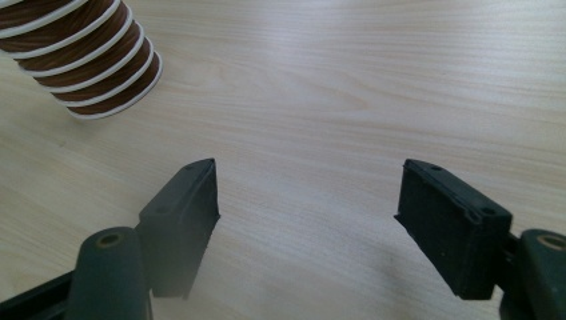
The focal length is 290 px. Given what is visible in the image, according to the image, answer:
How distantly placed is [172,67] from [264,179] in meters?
0.148

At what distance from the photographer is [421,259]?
12.5cm

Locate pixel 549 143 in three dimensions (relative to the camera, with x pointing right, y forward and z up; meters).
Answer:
(0.132, 0.143, 0.008)

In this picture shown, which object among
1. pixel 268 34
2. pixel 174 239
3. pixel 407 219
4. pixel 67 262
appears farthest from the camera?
pixel 268 34

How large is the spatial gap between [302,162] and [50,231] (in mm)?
156

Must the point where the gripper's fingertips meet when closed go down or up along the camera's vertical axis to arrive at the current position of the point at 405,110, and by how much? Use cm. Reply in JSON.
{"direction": "up", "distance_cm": 3.6}

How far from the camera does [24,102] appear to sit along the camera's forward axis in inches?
10.33

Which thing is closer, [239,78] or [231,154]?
[231,154]

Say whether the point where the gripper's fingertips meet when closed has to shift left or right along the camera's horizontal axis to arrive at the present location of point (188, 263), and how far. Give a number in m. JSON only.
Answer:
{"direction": "left", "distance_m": 0.033}

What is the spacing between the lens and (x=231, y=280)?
0.135 m

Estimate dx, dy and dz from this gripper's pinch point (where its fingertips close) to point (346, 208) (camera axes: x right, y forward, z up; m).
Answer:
(0.023, 0.032, -0.018)

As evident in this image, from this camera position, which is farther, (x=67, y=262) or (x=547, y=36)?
(x=547, y=36)

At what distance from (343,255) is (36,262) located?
0.170 m

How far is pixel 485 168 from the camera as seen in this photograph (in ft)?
0.465

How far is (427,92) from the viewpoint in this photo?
17.6cm

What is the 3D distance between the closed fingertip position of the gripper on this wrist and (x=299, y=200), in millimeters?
42

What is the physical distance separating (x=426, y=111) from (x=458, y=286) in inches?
4.65

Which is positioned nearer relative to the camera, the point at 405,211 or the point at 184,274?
the point at 184,274

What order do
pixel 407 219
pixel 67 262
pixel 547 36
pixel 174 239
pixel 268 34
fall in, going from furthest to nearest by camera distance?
pixel 268 34 → pixel 547 36 → pixel 67 262 → pixel 407 219 → pixel 174 239

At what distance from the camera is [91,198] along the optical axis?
0.594 feet

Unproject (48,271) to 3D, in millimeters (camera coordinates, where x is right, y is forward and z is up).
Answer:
(-127, 157, -61)

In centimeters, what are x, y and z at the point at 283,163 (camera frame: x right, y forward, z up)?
(0.1, 16.7, -0.2)

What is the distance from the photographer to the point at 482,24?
20.1 centimetres

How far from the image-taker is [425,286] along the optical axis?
11.9 cm

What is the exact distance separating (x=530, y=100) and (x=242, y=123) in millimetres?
166

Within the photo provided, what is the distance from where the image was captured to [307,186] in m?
0.156

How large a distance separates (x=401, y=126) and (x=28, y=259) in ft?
0.741
